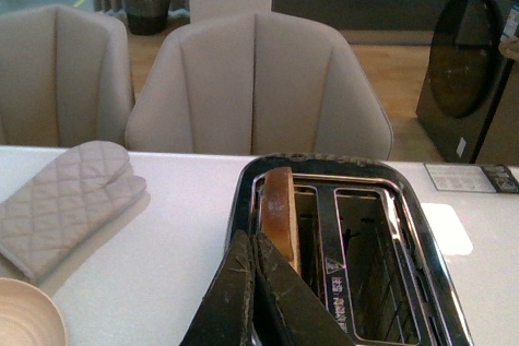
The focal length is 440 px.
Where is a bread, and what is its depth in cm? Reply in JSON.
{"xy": [278, 216], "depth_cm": 29.9}
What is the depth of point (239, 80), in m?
0.878
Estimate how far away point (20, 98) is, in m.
0.977
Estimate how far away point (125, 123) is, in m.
0.852
